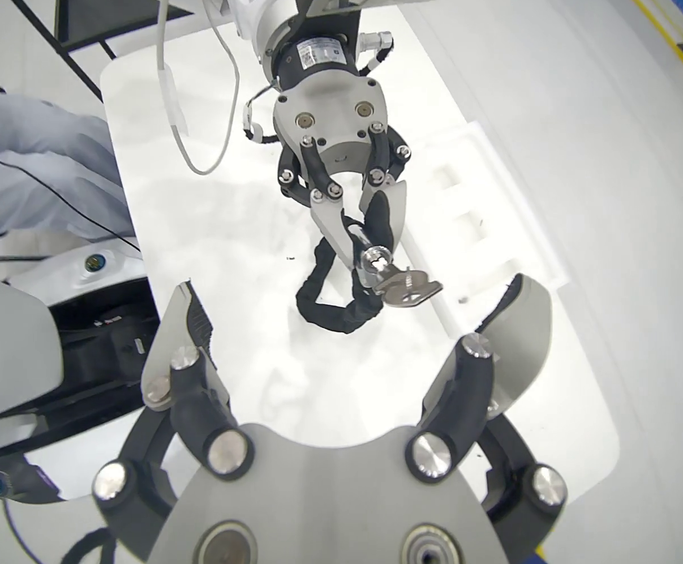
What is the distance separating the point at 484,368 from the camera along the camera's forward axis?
0.076m

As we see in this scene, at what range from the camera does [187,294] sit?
10.5cm

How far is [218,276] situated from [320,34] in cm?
33.7

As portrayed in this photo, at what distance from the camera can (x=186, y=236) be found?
0.410m

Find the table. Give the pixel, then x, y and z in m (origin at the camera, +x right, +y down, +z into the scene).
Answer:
(224, 246), at (-0.182, -0.056, 0.413)

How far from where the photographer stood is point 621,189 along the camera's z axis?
1195 mm

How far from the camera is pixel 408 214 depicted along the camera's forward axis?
40.2 centimetres

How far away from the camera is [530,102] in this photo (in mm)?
1231

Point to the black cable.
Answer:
(326, 310)

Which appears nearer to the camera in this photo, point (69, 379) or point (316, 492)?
point (316, 492)

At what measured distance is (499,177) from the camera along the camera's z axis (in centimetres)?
41.9

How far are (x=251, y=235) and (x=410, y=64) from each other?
0.438 m

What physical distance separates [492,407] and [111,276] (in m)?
0.804

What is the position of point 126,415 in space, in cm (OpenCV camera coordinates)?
(-48.4, 30.2, 59.5)

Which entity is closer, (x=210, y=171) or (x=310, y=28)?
(x=310, y=28)

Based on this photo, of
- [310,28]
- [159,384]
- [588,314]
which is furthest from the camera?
[588,314]

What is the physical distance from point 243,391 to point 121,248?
0.530 m

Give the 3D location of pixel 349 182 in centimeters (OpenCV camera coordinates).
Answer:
(1.1, -16.6, 44.2)

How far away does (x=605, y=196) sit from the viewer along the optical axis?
3.876 feet
